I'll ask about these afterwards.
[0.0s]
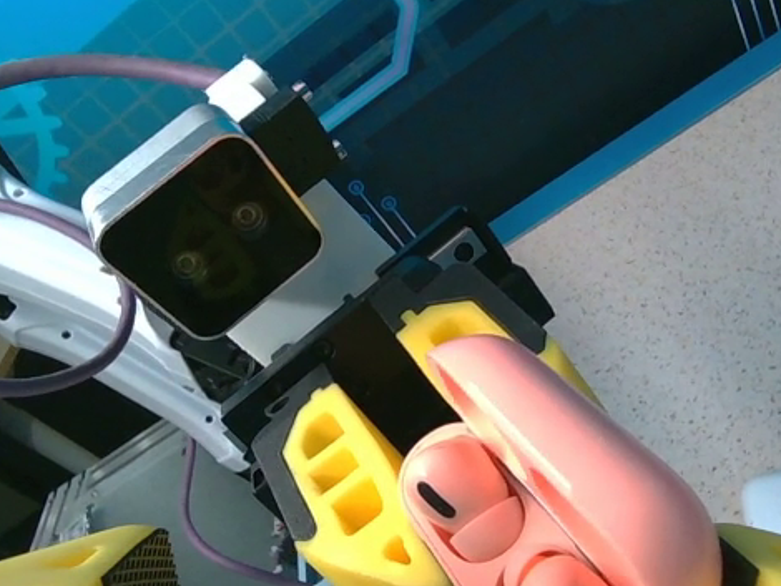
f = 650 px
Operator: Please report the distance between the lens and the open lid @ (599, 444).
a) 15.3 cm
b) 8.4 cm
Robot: b) 8.4 cm
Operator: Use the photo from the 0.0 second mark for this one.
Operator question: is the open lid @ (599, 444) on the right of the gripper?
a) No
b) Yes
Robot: b) Yes
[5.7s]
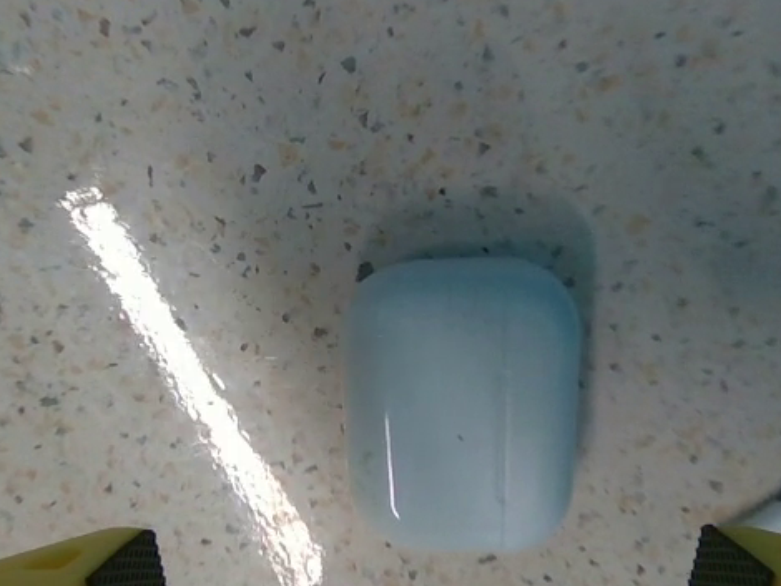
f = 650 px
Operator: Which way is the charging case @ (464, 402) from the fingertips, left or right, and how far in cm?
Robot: Right 0.7 cm
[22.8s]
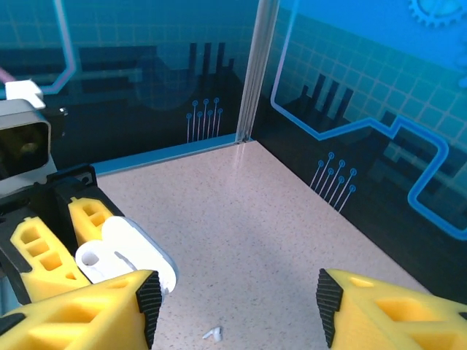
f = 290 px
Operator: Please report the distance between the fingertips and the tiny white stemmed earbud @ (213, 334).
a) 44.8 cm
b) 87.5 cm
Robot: a) 44.8 cm
